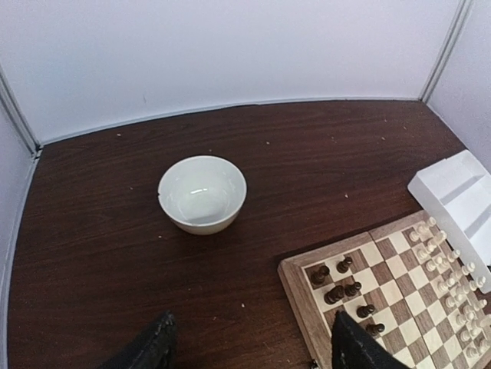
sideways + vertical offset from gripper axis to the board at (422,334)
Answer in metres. 0.224 right and 0.191 down
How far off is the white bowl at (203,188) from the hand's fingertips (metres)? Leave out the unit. 0.302
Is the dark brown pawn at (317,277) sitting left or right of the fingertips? right
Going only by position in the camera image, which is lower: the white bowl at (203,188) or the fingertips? the fingertips
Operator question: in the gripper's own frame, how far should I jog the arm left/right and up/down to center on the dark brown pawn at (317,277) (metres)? 0.076 right and 0.127 down
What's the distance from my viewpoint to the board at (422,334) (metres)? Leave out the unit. 0.257
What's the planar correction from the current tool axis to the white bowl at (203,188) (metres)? 0.077 left and 0.065 down
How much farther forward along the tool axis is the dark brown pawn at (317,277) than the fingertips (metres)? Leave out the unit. 0.163
